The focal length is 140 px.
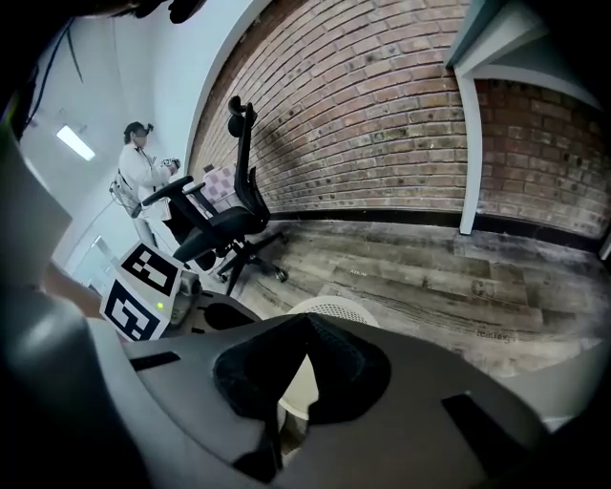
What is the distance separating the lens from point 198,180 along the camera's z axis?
2.51 m

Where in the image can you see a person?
[138, 172]

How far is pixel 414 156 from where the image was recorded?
50.5cm

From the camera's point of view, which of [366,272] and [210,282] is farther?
[210,282]

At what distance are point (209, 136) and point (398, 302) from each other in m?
2.23

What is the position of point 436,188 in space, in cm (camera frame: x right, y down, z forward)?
(62.5, -26.2, 52.9)

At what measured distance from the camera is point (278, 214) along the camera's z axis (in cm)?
156.7

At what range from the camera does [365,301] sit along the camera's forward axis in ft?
1.80

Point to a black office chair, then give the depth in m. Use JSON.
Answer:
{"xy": [235, 214], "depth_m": 0.759}

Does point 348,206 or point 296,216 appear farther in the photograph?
point 296,216

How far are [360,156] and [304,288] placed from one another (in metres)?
0.76

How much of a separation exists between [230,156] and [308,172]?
102.1 centimetres

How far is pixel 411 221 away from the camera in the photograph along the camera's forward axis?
2.355ft

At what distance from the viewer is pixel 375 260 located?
67.5cm

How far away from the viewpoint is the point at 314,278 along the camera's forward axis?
762mm

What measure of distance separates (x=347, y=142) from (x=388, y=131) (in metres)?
0.21

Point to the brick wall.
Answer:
(382, 116)

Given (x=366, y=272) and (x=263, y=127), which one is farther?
(x=263, y=127)

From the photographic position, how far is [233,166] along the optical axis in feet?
3.98

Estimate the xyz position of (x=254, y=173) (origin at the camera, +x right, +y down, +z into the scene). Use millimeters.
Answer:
(-317, -425, 801)
